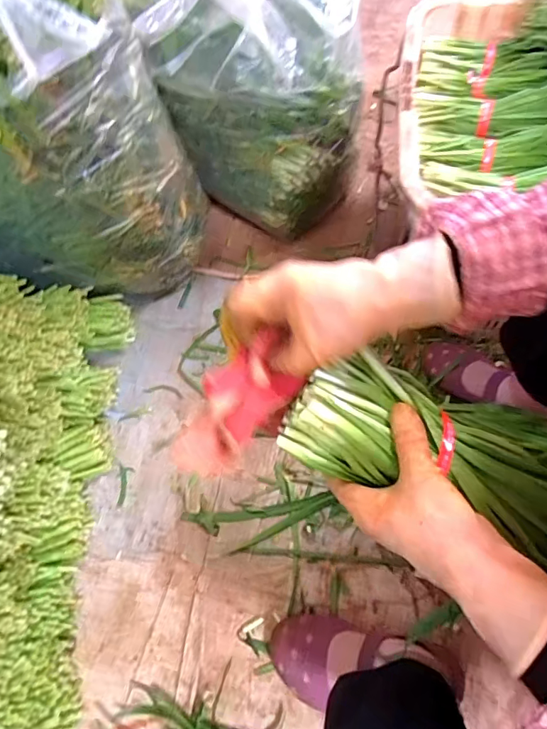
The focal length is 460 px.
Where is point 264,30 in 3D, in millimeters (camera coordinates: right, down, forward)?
(-11, -480, 610)

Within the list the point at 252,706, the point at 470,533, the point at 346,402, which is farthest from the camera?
the point at 252,706

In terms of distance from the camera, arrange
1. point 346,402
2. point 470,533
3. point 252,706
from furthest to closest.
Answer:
point 252,706 → point 346,402 → point 470,533

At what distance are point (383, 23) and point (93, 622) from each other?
148.5cm

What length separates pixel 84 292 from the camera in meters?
0.80

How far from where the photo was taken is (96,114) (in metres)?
0.56

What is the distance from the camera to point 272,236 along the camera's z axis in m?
0.91

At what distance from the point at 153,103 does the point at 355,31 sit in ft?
1.08

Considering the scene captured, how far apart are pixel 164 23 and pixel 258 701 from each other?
3.143 feet

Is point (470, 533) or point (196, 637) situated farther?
point (196, 637)

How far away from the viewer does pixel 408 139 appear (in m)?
0.55

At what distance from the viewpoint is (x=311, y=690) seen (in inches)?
24.18

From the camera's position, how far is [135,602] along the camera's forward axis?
710 millimetres

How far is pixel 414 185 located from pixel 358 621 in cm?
58.0

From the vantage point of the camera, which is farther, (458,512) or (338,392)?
(338,392)

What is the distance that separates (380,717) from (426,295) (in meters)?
0.31

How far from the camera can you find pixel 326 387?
357 mm

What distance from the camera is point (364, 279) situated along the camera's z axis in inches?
12.46

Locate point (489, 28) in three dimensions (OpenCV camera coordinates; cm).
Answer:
(35.0, -54.4, 65.6)

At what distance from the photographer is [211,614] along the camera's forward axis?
0.69 meters

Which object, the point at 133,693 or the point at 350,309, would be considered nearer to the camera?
the point at 350,309

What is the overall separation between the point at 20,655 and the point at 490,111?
0.90 metres

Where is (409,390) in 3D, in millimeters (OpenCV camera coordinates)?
(112, 19, 370)
